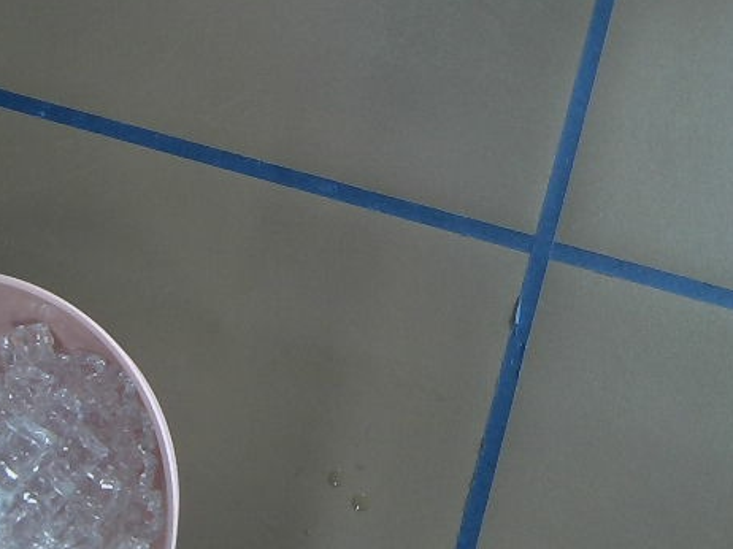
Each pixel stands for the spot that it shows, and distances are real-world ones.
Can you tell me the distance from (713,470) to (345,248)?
0.223m

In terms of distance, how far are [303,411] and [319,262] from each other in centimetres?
8.0

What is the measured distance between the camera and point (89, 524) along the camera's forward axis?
0.342m

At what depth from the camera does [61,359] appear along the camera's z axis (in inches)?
14.06

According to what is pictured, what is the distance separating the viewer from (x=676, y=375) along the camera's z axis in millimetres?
400

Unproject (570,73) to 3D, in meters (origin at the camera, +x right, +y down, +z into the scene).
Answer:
(0.115, -0.113, 0.416)

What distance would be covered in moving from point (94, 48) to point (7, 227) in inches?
4.49

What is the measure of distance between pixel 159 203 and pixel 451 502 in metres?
0.224

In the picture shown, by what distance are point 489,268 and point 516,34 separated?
0.446 feet

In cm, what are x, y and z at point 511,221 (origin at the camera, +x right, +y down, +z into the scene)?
(7.9, -2.9, 40.6)

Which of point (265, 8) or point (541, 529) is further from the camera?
point (265, 8)

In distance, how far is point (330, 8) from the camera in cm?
41.7

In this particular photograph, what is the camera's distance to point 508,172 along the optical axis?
1.343ft

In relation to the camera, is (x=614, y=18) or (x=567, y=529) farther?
(x=614, y=18)

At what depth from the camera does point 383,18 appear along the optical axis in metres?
0.417

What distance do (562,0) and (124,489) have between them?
35.3 cm

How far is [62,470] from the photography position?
0.345 metres

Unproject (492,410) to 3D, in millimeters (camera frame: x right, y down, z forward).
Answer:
(66, 71, 395)

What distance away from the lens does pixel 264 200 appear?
404 mm

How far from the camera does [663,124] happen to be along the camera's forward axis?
41.5 centimetres

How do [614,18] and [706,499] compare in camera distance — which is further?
[614,18]
